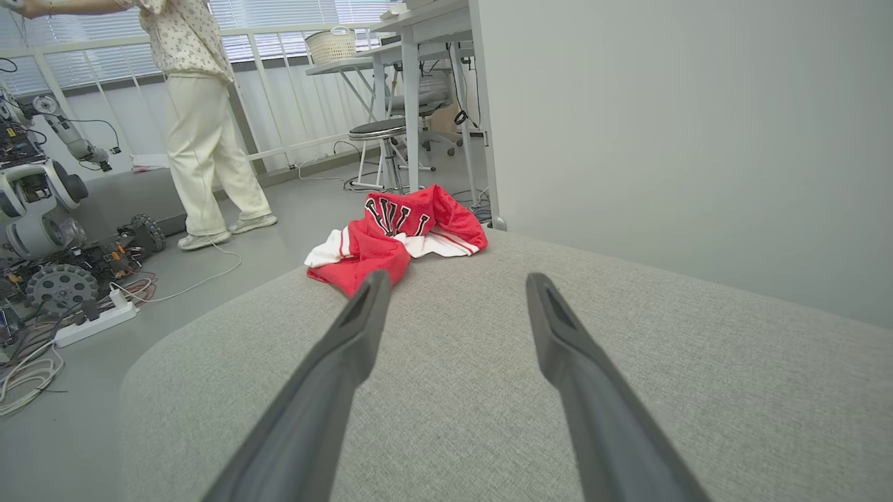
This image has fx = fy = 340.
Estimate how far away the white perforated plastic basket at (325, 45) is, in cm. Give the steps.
True size ≈ 28.8 cm
Opposite edges: (308, 49), (355, 39)
Size in the image = √((355 - 308)² + (49 - 39)²) = 48 px
Depth = focal length · true size / size in the image = 340 · 28.8 / 48 = 204.0 cm
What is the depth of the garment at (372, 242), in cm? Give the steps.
True size ≈ 23.1 cm
Opposite edges: (308, 267), (465, 207)
Size in the image = √((465 - 308)² + (267 - 207)²) = 168 px
Depth = focal length · true size / size in the image = 340 · 23.1 / 168 = 46.8 cm
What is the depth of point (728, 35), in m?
0.41
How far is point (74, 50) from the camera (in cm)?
201.7
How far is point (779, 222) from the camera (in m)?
0.45
